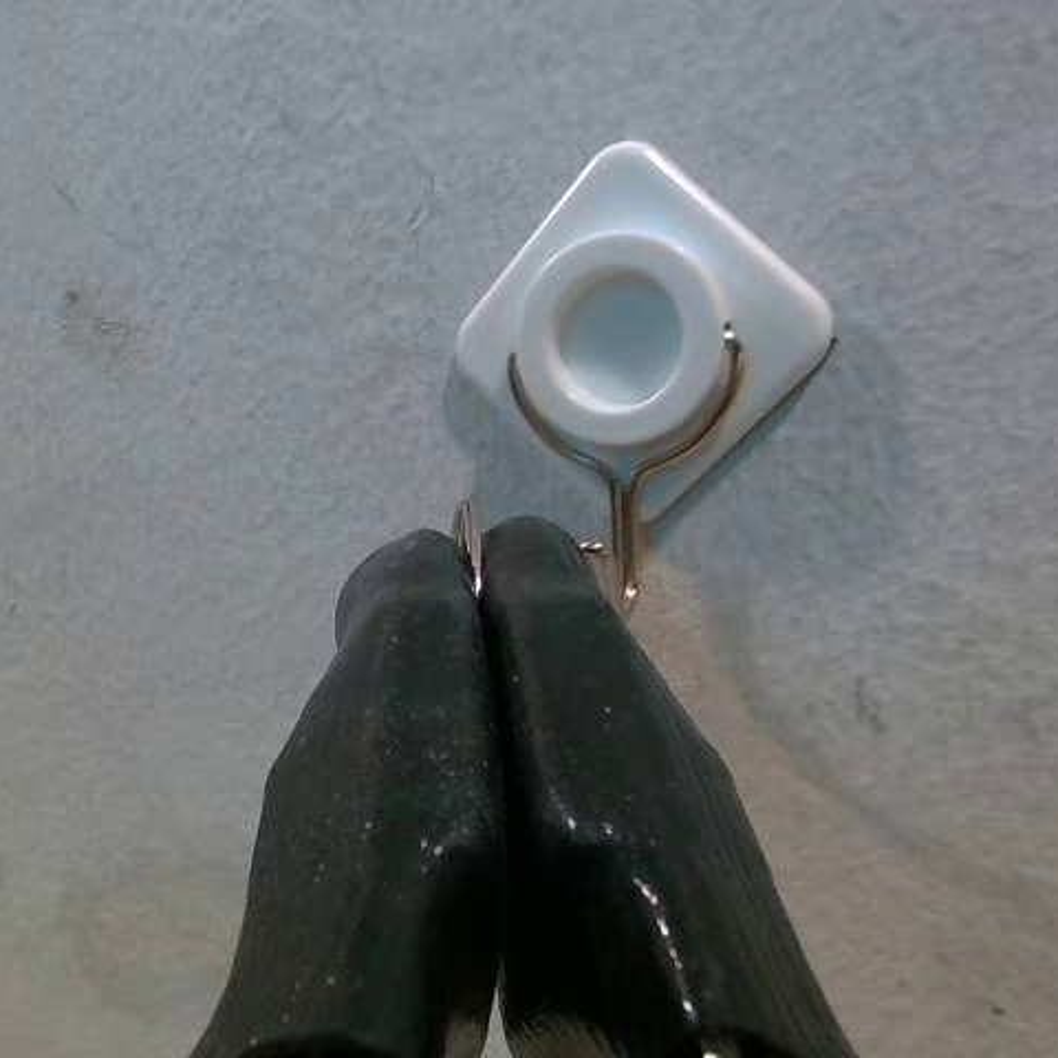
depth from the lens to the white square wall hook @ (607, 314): 5 inches
